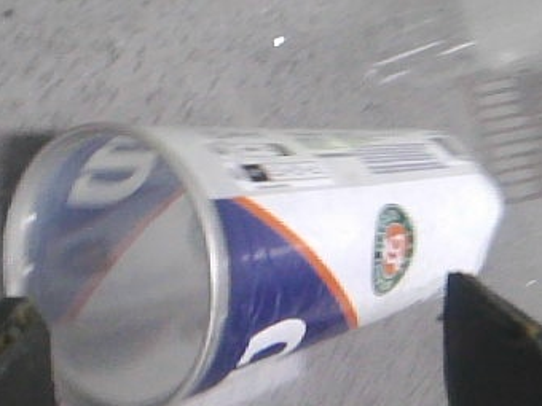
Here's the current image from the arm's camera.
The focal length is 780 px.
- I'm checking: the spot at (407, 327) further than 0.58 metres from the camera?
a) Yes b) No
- b)
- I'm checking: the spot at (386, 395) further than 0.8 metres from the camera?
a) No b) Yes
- a)
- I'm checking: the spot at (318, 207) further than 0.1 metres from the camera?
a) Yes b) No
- a)
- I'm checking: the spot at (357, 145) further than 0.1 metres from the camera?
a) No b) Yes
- b)
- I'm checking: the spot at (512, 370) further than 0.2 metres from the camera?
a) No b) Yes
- a)
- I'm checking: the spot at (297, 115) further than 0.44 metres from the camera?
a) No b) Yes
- a)
